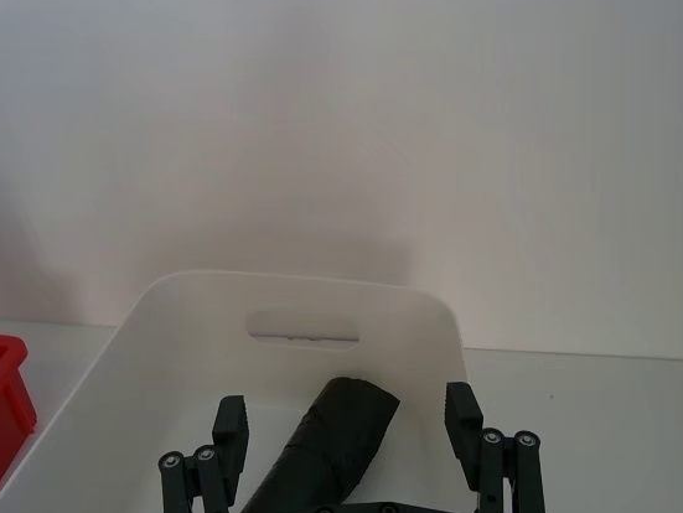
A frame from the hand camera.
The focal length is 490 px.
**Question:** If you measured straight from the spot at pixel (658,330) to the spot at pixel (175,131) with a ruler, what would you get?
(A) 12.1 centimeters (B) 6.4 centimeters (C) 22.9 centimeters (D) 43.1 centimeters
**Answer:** D

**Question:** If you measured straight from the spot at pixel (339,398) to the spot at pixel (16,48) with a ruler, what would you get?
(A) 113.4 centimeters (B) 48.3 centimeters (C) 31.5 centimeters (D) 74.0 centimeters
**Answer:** C

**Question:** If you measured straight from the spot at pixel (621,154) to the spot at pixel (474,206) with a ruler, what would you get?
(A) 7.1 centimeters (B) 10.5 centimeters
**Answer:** B

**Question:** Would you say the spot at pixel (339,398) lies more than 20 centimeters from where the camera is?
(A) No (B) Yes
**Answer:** B

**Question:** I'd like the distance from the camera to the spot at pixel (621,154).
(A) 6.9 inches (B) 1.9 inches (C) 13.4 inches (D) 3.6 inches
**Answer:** C

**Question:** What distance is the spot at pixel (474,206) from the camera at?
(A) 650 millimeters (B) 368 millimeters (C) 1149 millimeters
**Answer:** B

